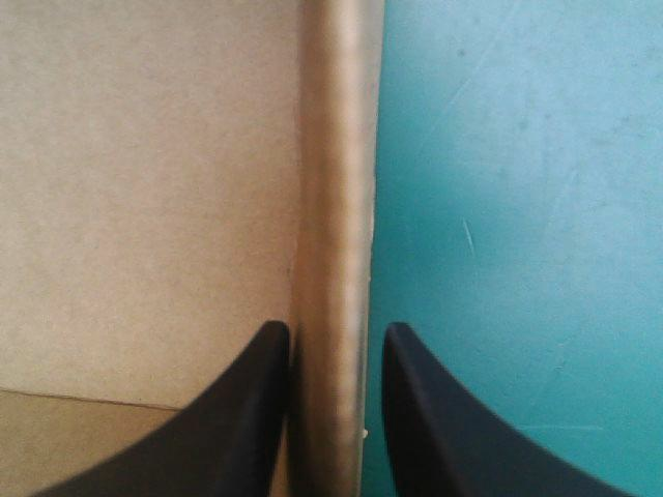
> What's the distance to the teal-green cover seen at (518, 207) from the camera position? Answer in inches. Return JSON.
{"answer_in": 6.2}
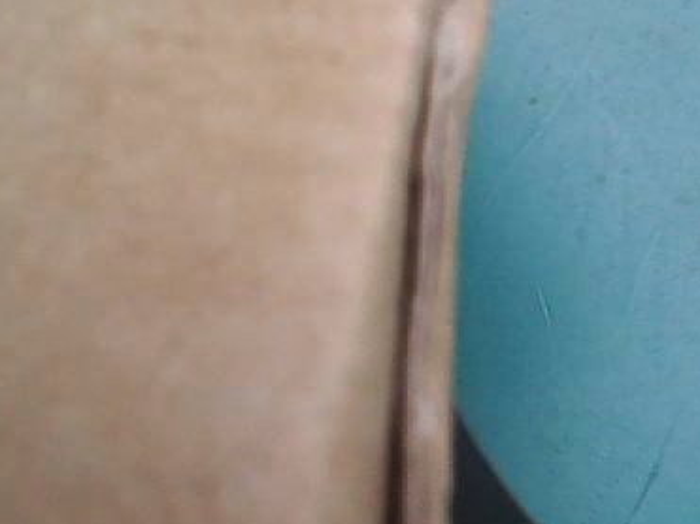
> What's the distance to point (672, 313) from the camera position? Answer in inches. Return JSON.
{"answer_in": 9.8}
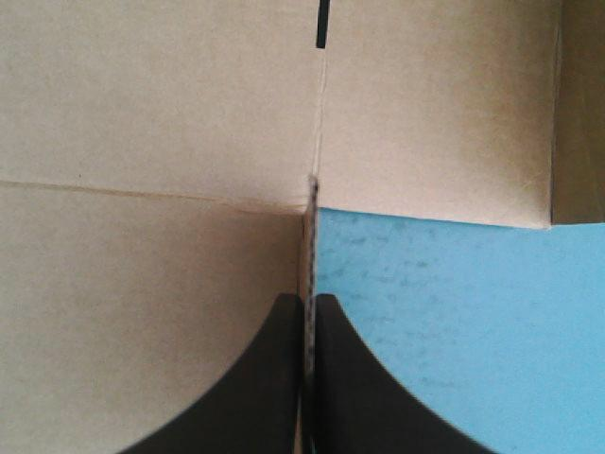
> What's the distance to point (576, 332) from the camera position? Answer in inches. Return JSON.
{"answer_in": 8.4}
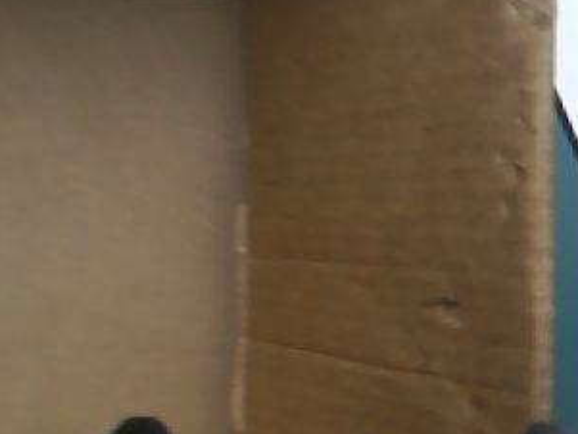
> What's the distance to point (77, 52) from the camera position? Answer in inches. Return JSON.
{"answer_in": 11.3}
